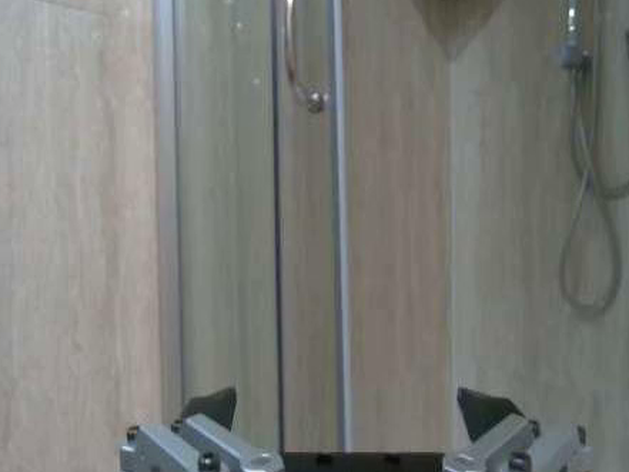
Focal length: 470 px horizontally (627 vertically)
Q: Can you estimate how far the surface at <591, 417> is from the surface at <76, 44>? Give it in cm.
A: Approximately 120.3 cm.
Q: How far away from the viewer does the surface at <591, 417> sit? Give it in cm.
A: Approximately 102.7 cm.
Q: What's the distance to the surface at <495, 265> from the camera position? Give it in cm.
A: Approximately 124.6 cm.
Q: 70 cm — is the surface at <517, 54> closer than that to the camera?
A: No.
